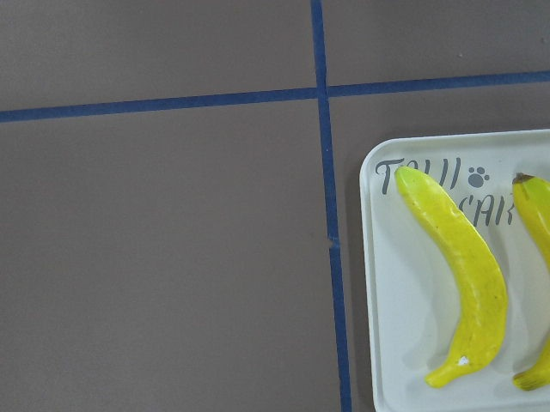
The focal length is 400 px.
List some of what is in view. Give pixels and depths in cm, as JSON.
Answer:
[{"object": "plate", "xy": [386, 344], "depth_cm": 37.0}]

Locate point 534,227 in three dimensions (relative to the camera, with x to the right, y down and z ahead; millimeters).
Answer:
(229, 17, 354)

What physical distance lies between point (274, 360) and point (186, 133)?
0.223 m

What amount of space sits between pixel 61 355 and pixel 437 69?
432mm

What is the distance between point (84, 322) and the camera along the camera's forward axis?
36.5cm

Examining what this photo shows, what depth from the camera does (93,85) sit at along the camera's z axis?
35.7 cm

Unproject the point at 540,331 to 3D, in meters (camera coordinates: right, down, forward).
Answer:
(0.251, 0.117, 0.377)

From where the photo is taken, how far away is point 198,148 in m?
0.361

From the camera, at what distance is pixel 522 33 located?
0.364 meters

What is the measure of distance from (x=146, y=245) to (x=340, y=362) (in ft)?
0.685

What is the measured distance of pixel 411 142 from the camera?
14.15 inches

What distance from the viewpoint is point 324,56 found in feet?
1.184

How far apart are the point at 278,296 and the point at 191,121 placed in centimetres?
17.8

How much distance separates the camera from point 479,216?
14.64 inches

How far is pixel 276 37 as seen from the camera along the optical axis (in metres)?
0.359
